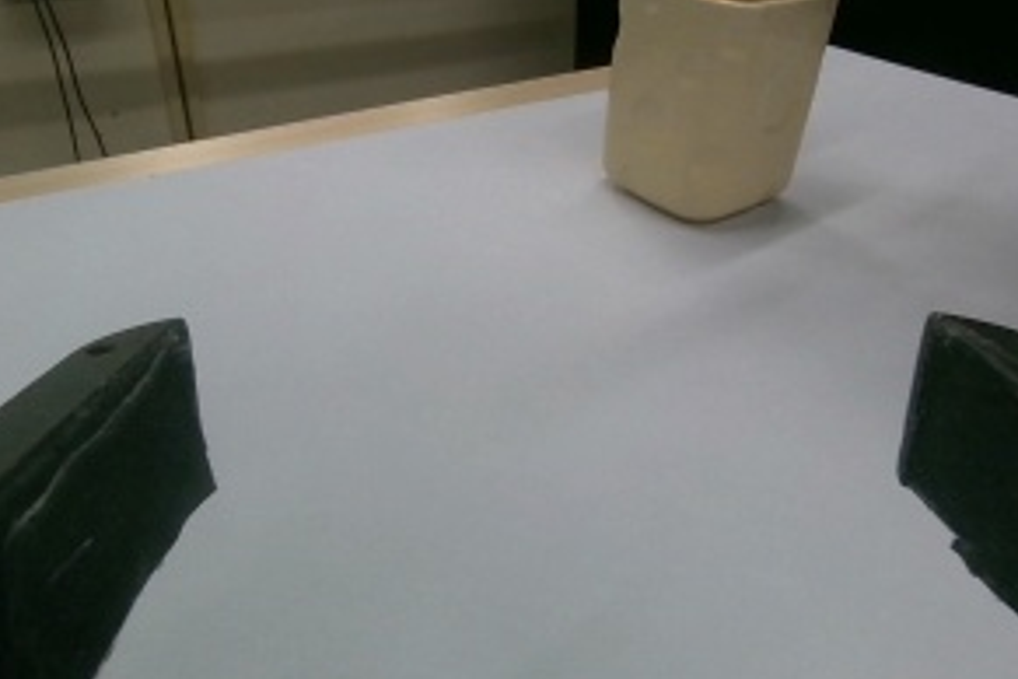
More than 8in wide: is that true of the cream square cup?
No.
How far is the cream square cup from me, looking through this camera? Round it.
Roughly 13in from the viewpoint.
